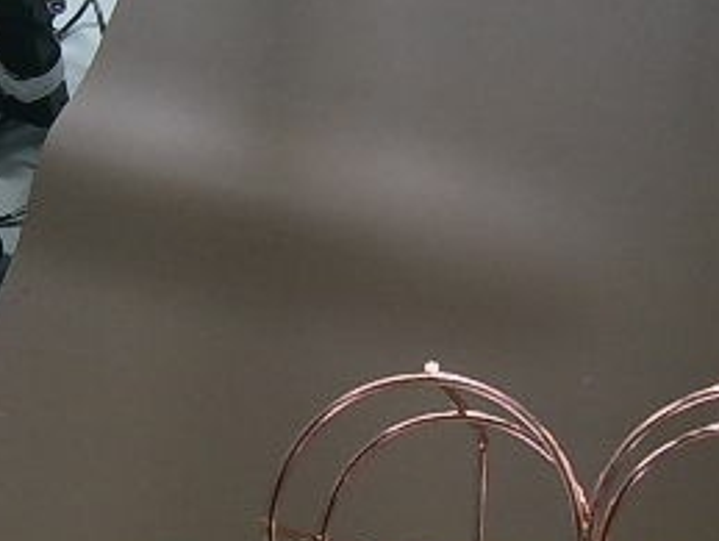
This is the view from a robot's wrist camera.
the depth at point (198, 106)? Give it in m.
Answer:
Approx. 0.647 meters
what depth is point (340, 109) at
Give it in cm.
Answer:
Approx. 63.0 centimeters
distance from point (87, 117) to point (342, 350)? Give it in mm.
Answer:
Approx. 185 millimeters
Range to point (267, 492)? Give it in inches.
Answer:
Approx. 22.5 inches
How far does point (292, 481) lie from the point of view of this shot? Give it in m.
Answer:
Approx. 0.571 meters
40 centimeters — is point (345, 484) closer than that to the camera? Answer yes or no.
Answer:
No
